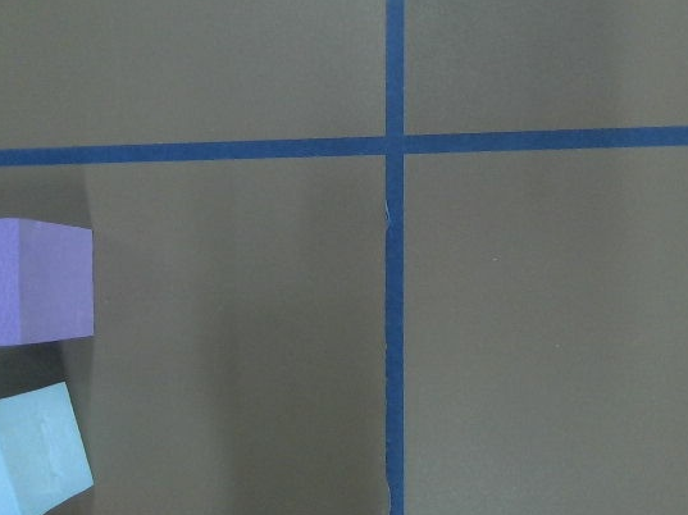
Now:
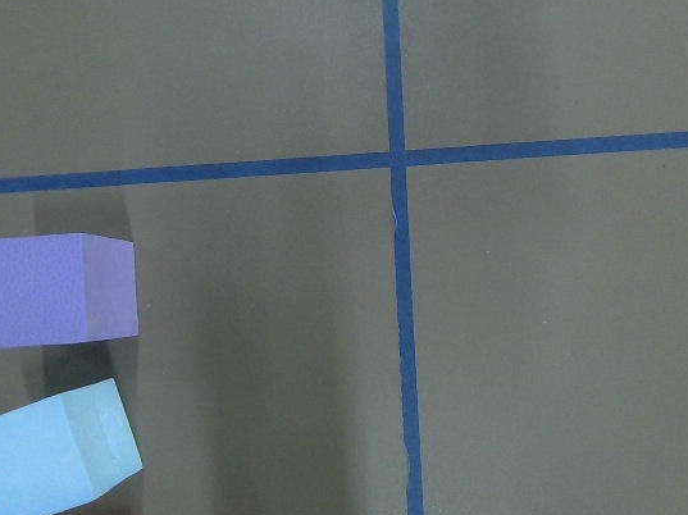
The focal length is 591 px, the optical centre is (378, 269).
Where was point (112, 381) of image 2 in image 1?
[63, 385]
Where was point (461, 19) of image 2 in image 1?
out of view
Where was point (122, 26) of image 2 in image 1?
out of view
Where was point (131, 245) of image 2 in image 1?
[88, 232]
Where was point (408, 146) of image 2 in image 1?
[407, 131]
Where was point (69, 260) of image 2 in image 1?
[3, 250]
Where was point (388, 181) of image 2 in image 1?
[382, 170]
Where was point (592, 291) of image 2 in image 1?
[618, 311]
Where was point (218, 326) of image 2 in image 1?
[182, 329]
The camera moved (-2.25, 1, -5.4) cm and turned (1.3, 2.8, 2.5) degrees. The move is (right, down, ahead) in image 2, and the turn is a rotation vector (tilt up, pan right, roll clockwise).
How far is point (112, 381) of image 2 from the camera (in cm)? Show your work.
In image 1: (63, 385)
Lens distortion: small
Without the rotation = (63, 385) rotated by (-1.3, -2.8, -2.5) degrees = (29, 417)
Disparity in x = 29 - 112 = -83 px
Pixels from centre = 29 - 378 = -349 px
Depth = (focal length · move right - pixels from centre · move ahead) / disparity = (591 · (-2.25) - (-349) · (-5.4)) / (-83) = (-1329.75 - 1884.6) / (-83) = -3214.35 / (-83) = 38.7 cm
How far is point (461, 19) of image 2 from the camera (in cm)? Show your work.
In image 1: out of view, so can't triangulate
Depth ≈ 37.9 cm
